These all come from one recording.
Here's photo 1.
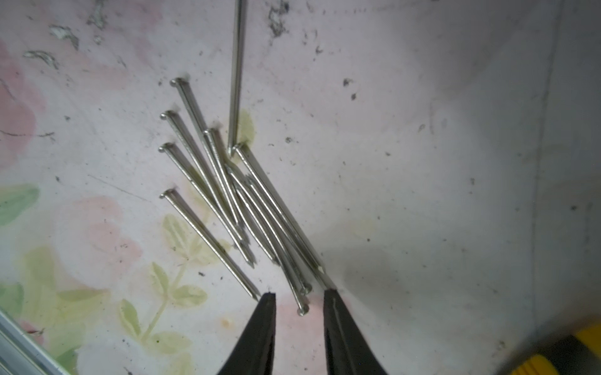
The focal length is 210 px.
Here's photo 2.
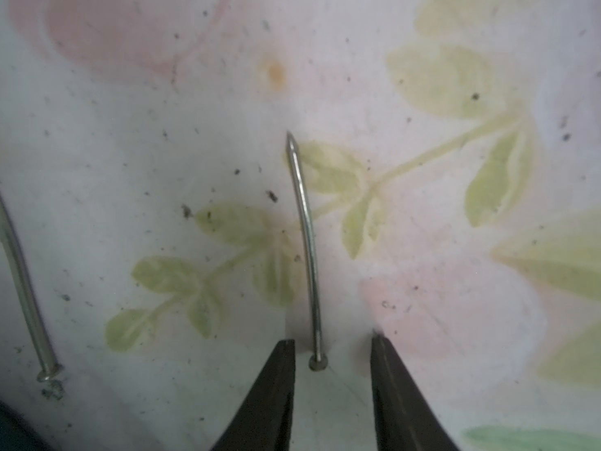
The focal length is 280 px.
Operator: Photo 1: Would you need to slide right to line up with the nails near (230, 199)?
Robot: No
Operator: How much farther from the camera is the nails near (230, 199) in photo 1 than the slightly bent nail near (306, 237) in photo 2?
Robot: 0.9 in
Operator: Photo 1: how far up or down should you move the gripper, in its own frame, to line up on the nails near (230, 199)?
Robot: Up: 1.2 in
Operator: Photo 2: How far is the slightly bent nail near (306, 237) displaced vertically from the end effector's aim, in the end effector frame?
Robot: Up: 1.5 in
